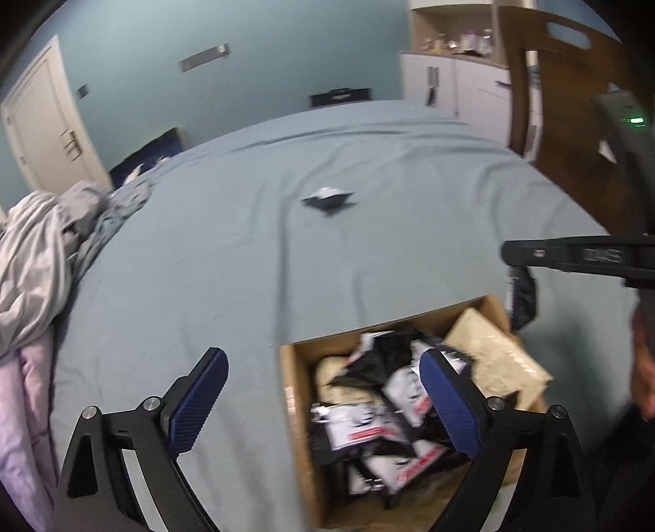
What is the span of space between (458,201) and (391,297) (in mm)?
225

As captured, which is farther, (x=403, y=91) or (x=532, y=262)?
(x=403, y=91)

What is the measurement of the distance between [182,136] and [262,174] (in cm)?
141.9

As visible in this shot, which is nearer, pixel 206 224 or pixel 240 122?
pixel 206 224

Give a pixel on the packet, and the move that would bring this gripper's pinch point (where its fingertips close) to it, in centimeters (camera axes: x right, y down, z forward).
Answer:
(522, 296), offset (15.5, -2.0, 2.4)

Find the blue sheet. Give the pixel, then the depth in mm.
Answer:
(245, 266), 331 mm

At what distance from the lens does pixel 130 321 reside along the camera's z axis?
30.0 centimetres

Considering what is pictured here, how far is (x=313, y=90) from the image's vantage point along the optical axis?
1.43 meters

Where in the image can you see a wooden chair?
(573,102)

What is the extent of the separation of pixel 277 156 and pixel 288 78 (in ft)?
4.36

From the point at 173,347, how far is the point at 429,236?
363mm

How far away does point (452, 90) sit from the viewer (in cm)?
108.2

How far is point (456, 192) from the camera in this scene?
0.38 m

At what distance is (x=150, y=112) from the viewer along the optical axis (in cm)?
118.1

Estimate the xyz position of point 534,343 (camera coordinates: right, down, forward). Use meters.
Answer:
(0.232, 0.072, 0.202)

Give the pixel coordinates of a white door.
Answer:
[41,131]

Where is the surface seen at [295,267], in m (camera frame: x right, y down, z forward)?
(-0.037, -0.013, 0.318)

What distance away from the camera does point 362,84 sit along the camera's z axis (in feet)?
4.79

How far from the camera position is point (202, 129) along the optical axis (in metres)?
1.43

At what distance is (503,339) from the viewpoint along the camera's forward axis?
14.9 centimetres

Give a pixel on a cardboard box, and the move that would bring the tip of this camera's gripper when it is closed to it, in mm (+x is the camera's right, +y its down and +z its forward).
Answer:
[298, 409], offset (-16, 48, 13)

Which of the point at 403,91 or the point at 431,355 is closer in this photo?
the point at 431,355
